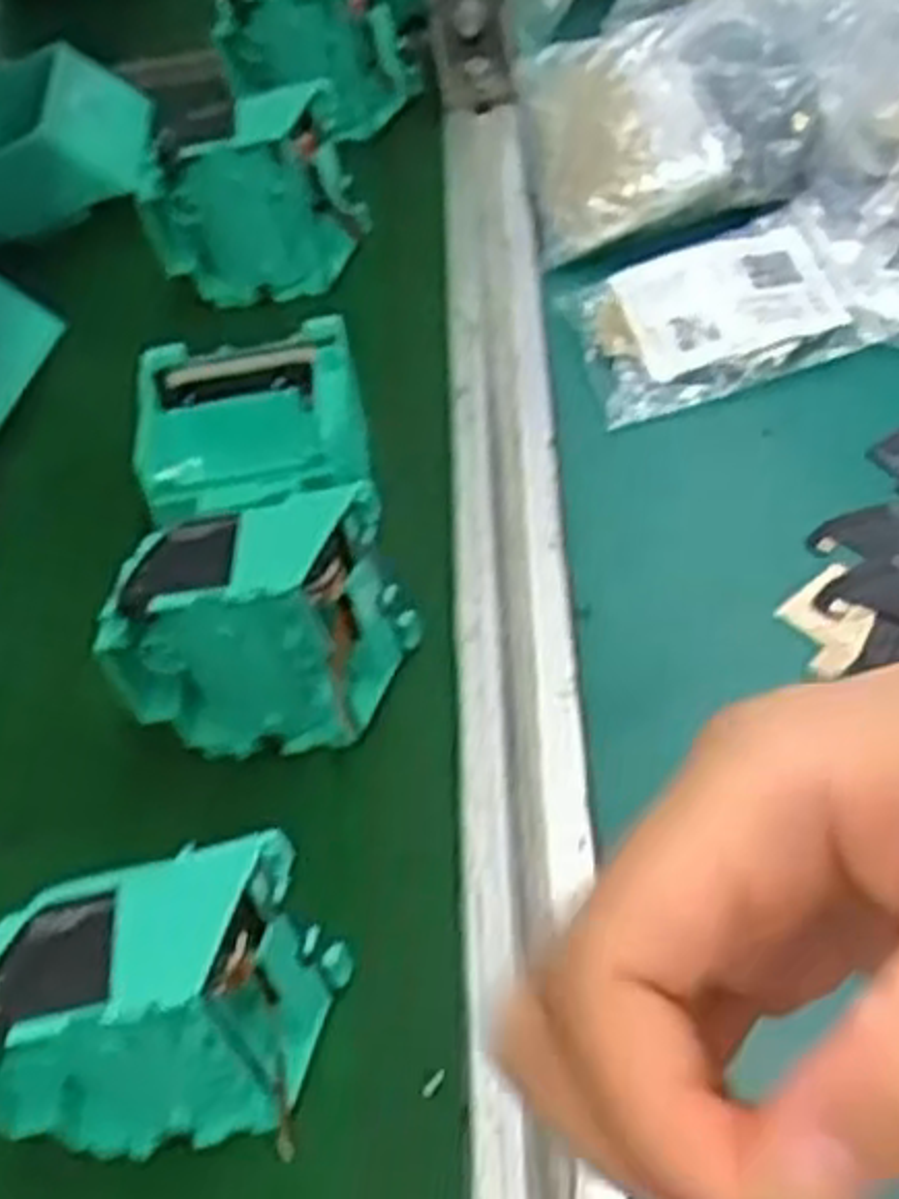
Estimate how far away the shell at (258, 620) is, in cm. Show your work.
Edges: (96, 625), (421, 625)
Actual size ≈ 9.7 cm
Apparent size = 421 - 96 = 325 px
Focal length ≈ 1380 px
Depth = focal length × actual size / apparent size = 1380 × 9.7 / 325 = 41.2 cm
